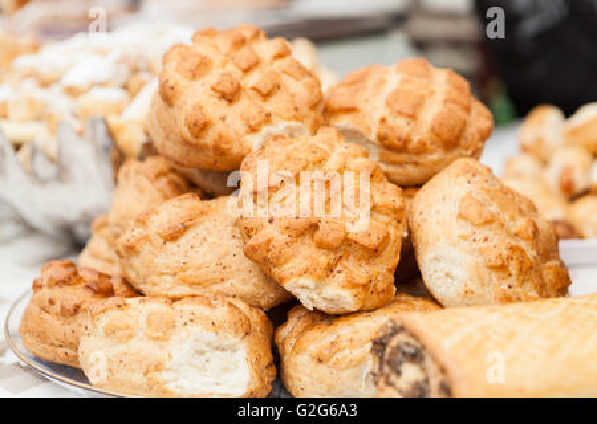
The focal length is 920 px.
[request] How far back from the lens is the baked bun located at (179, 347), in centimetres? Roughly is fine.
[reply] It's roughly 30cm from the lens.
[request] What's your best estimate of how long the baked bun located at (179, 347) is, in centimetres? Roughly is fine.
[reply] It's 6cm long.
